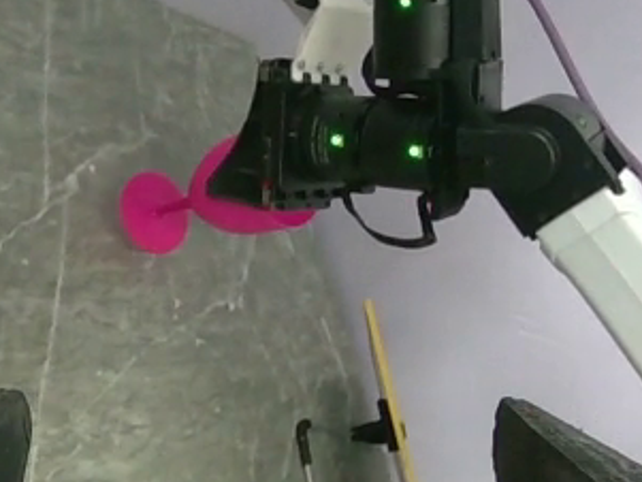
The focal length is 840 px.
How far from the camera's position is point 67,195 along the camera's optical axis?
73.0 centimetres

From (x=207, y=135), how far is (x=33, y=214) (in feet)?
0.97

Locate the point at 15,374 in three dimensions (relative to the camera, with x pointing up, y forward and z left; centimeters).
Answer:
(-9.9, 60.4, 22.7)

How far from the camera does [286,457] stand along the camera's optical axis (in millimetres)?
808

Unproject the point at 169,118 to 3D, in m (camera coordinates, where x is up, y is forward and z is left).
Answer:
(0.131, 0.901, 0.163)

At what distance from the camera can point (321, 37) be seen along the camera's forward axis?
1.815 ft

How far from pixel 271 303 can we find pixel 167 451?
0.821 feet

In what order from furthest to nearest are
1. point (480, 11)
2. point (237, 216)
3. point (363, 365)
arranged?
point (363, 365) > point (237, 216) > point (480, 11)

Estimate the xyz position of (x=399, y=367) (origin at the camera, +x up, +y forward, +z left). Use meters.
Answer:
(-0.151, 0.990, -0.093)

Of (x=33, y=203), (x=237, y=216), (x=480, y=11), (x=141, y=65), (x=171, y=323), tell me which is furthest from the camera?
(x=141, y=65)

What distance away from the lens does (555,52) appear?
87.0 cm

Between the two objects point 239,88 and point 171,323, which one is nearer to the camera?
point 171,323

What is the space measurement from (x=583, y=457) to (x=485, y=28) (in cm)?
39.1

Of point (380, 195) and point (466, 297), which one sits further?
point (380, 195)

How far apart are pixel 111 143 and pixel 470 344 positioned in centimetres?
44.7

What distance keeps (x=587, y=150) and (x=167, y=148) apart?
52.4 cm

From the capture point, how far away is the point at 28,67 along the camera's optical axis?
2.502 feet

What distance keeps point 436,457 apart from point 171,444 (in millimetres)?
369

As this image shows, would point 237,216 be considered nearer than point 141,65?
Yes

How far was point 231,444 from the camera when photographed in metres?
0.75

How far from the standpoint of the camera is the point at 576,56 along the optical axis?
3.016ft

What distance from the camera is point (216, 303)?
825 mm

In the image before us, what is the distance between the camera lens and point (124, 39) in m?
0.90
